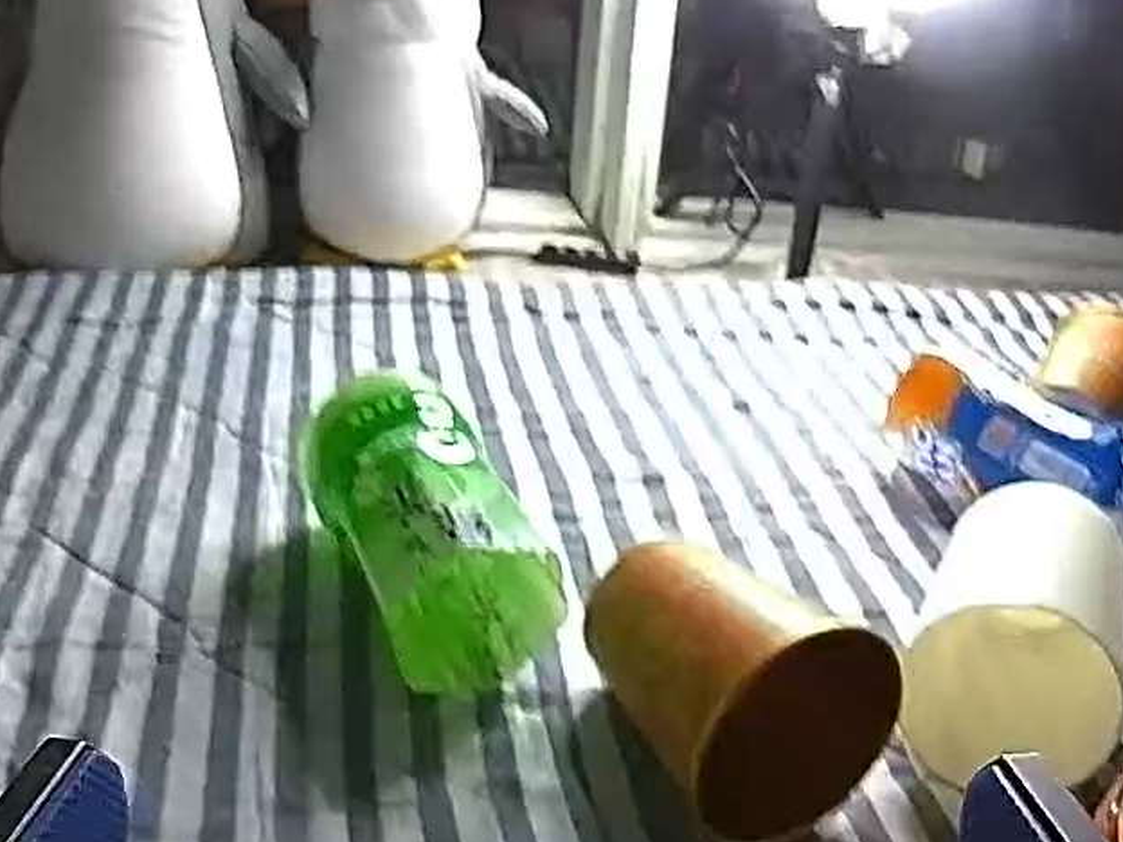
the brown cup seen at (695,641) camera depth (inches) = 12.2
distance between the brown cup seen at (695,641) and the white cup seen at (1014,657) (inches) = 4.0
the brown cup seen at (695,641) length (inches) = 3.9
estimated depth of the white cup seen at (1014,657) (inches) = 12.4
